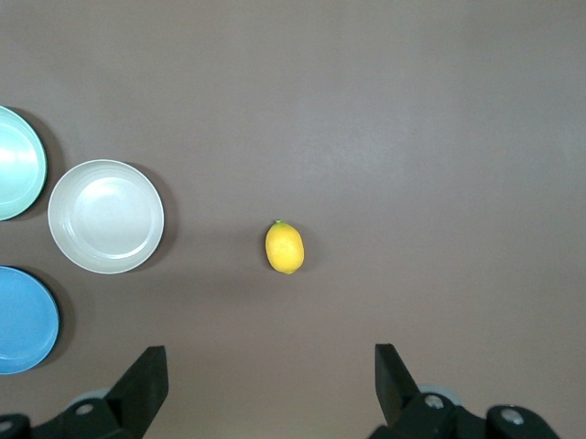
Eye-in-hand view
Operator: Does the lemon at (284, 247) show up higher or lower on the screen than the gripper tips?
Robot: higher
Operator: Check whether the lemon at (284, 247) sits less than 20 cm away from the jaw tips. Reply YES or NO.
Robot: NO
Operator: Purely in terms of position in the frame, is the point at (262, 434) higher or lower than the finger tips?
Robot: lower
